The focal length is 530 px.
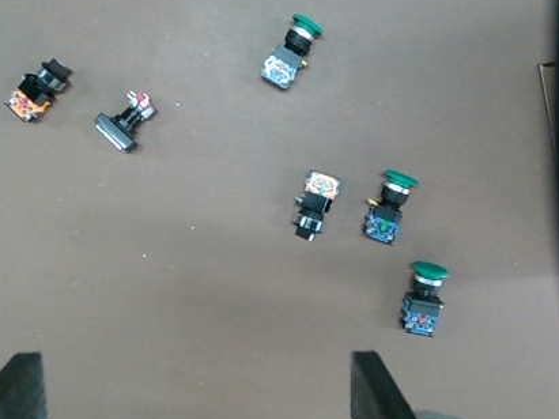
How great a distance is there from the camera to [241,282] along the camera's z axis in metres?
0.630

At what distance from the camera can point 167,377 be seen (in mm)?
642

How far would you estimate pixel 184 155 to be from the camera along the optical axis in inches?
24.01

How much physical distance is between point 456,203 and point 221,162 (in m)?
0.276

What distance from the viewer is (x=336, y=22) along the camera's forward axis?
597 millimetres

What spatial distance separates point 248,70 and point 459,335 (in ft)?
1.301

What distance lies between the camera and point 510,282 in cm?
64.1

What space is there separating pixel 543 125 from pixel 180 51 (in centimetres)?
42.4

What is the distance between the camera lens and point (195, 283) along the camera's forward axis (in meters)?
0.629

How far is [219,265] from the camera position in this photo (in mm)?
627

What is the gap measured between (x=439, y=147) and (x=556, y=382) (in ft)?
1.016

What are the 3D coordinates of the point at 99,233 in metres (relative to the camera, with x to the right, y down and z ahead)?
(-0.216, 0.029, 0.618)

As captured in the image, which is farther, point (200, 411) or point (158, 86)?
point (200, 411)

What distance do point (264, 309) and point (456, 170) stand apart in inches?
10.83

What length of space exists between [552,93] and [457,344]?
1.013ft

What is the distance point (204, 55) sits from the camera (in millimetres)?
597

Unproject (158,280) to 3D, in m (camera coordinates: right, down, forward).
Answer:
(-0.146, 0.085, 0.628)

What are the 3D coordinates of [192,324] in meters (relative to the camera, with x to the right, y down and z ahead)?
(-0.106, 0.138, 0.635)

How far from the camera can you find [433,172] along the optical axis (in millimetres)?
622

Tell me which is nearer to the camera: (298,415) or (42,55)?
(42,55)
